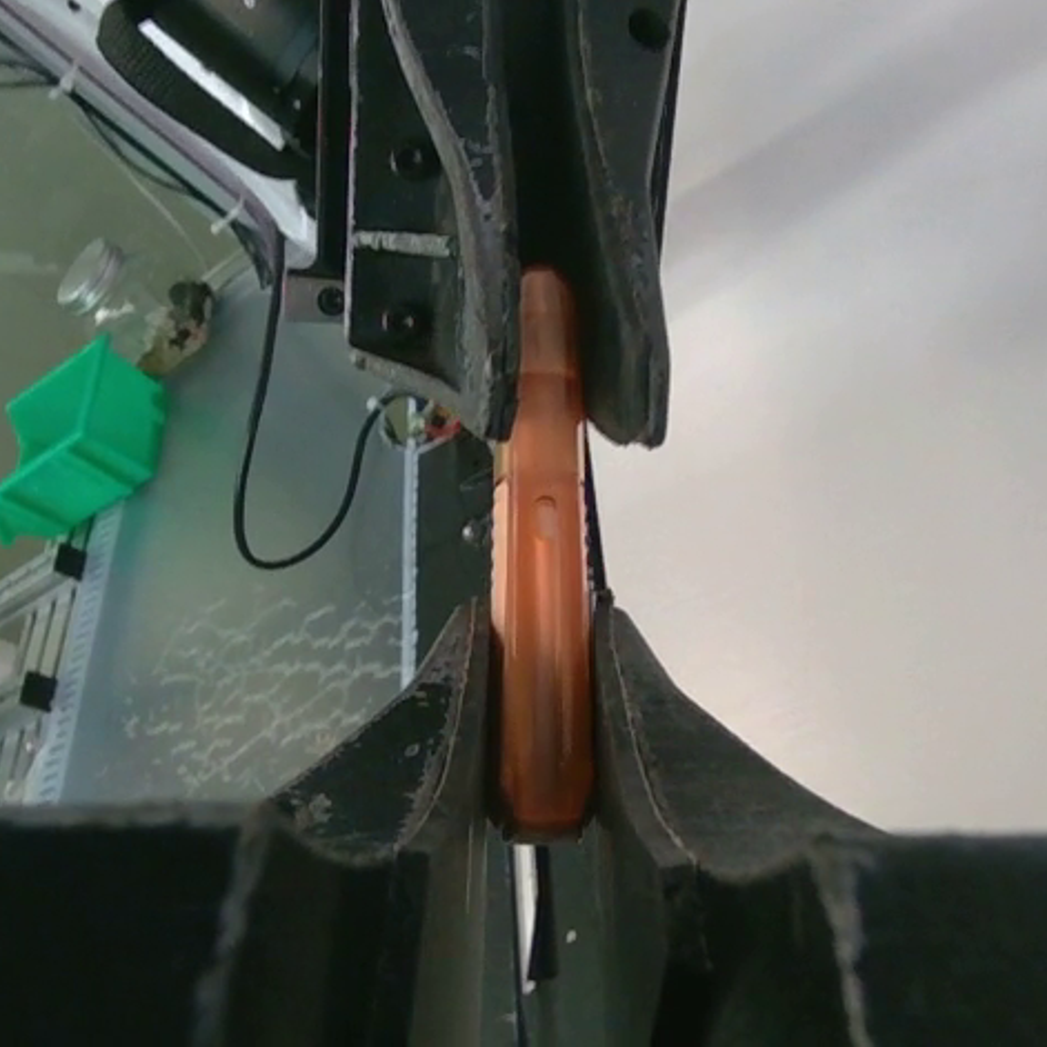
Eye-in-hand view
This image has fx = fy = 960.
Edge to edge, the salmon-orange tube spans 1 cm.
